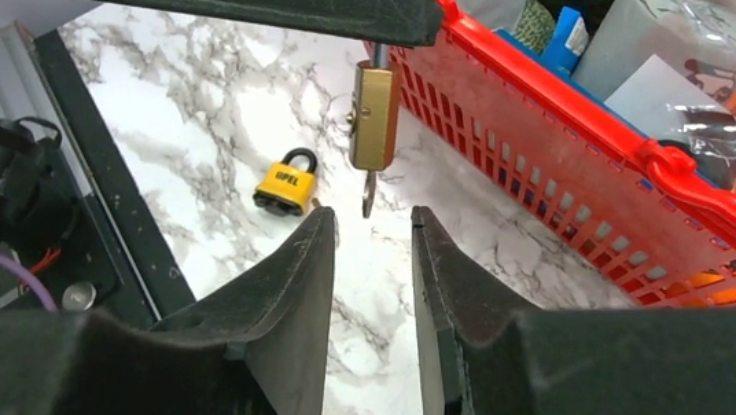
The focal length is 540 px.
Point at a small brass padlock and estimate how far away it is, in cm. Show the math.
Location: (286, 191)
Edges: (268, 173), (313, 189)
Size in pixels = sqrt((313 - 268)**2 + (189 - 173)**2) = 48 px
Physical size ~ 4.4 cm
Depth = focal length * physical size / size in pixels = 540 * 4.4 / 48 = 49.5 cm
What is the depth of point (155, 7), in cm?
12.3
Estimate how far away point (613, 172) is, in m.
0.308
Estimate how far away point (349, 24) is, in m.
0.127
